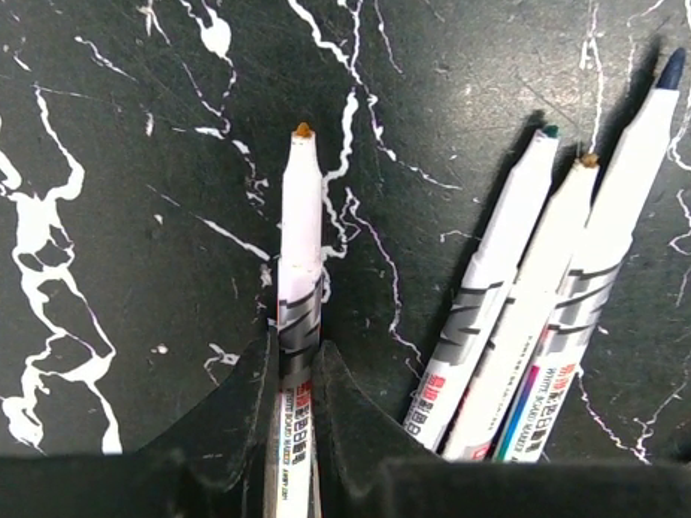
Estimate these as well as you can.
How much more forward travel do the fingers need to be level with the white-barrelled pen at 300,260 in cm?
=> ~0.5 centimeters
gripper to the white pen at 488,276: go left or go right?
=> Right
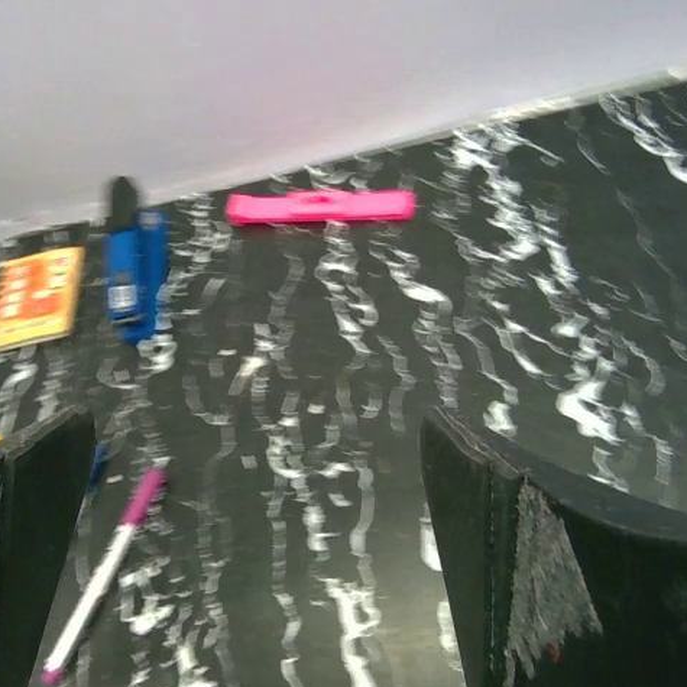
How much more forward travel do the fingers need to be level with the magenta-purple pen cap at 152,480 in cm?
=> ~10.2 centimeters
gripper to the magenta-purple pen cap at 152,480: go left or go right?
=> Left
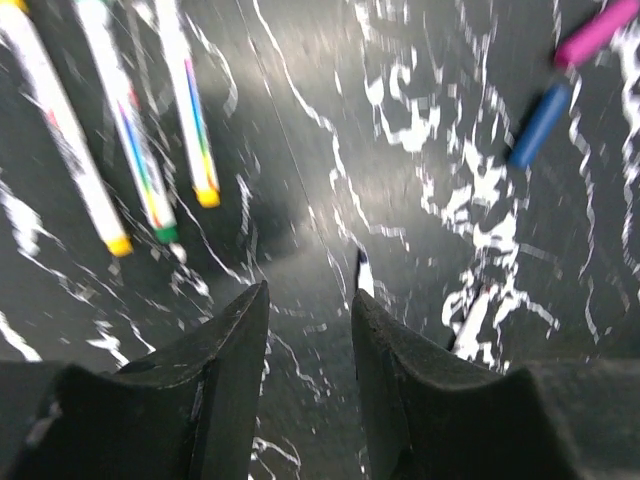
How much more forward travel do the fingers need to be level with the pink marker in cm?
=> ~12.3 centimeters
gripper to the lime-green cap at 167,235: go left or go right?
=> Left
